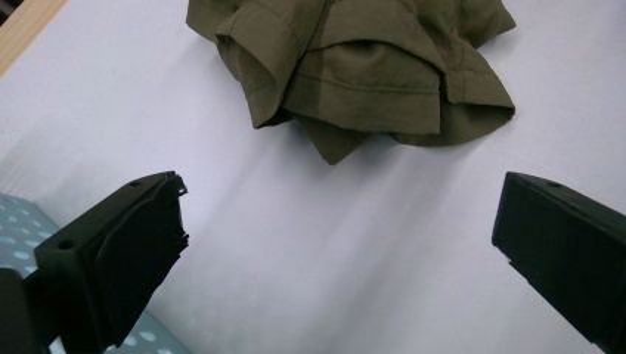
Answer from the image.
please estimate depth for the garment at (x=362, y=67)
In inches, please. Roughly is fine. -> 5 in
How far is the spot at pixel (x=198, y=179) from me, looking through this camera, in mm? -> 218 mm
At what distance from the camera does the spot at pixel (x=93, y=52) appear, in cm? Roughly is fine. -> 27 cm
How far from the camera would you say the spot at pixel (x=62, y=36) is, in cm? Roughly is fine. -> 29 cm
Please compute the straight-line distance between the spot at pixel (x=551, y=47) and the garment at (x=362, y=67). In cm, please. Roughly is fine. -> 15 cm
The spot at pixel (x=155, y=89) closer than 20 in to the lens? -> yep
